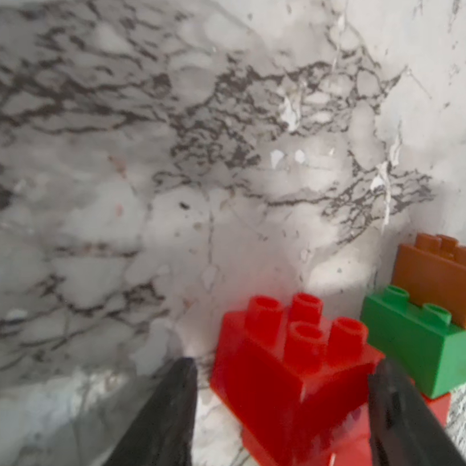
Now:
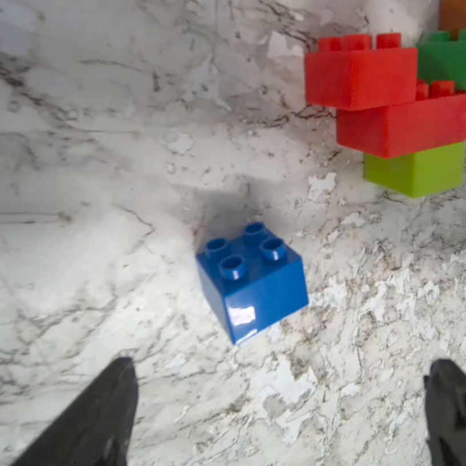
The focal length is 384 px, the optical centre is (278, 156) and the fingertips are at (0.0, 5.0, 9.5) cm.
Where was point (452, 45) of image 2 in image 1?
[416, 321]
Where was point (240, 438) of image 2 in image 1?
out of view
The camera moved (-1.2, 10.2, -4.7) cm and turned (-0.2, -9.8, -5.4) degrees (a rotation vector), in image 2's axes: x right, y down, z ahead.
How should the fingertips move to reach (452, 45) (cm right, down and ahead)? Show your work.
Match in image 1: (416, 321)
Lens distortion: small
With the camera's turn undone = (416, 321) rotated by (0.2, 9.8, 5.4) degrees = (477, 349)
Disparity in y = 349 - 45 = 304 px
Pixels from centre = 349 - 156 = 193 px
Depth = (focal length * move down - pixels from centre * move ahead) / disparity = (384 * 10.2 - 193 * (-4.7)) / 304 = (3916.8 - (-907.1)) / 304 = 4823.9 / 304 = 15.9 cm
Right of the camera ≈ 7.2 cm
Down from the camera ≈ -4.3 cm
From the fingertips = (right, down, depth) - fingertips = (7.2, -4.3, 15.9) - (0.0, 5.0, 9.5) = (7.2, -9.3, 6.4) cm
Between the fingers? no
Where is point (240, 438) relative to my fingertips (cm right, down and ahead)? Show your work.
Match in image 1: out of view, so can't triangulate
Depth ≈ 18.1 cm
Right of the camera ≈ -1.8 cm
Down from the camera ≈ 12.4 cm
From the fingertips = (right, down, depth) - fingertips = (-1.8, 12.4, 18.1) - (0.0, 5.0, 9.5) = (-1.8, 7.4, 8.6) cm
Between the fingers? no
